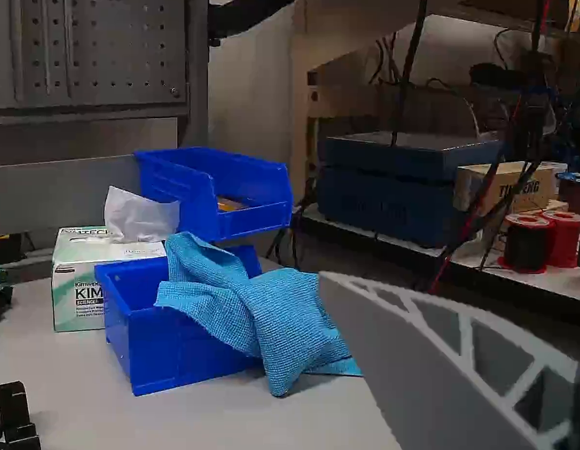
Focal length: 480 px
The blue cloth at x=247, y=315 sits 39 centimeters from the camera.
Depth-wise, the tissue box at x=80, y=288 exceeds pixel x=144, y=383 by 7 centimeters.
The camera is separated from pixel x=357, y=65 by 102 centimeters.
The camera sees pixel x=217, y=227 at a depth of 48 centimeters.
